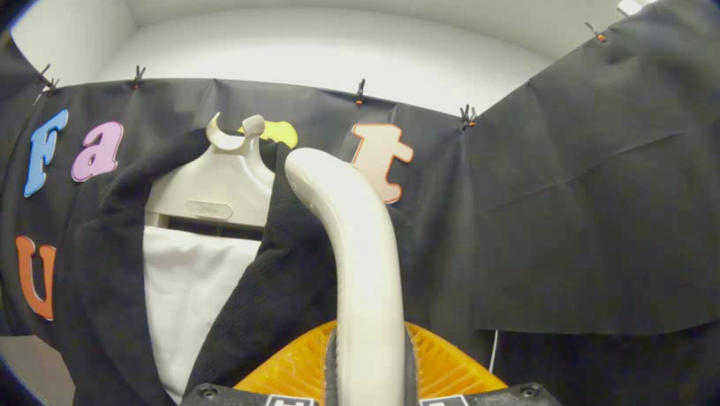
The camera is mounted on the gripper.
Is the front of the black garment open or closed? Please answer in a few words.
Open at the front
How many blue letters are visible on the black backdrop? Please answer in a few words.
One blue letter
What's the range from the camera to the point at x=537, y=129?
about 588 mm
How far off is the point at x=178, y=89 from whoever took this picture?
about 687 mm
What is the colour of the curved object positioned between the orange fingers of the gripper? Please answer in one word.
White
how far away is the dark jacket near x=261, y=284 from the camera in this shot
about 181 mm
